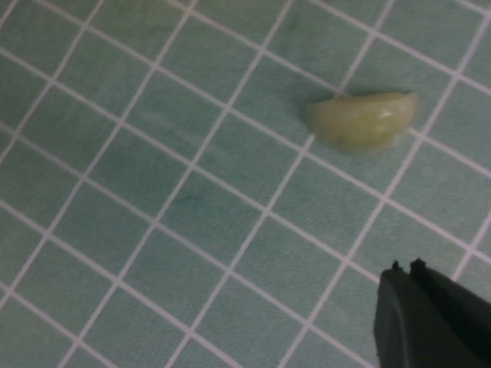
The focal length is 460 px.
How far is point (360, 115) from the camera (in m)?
0.232
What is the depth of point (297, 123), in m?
0.259
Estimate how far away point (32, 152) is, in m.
0.275
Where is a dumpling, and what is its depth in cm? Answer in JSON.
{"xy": [361, 119], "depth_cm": 23.3}
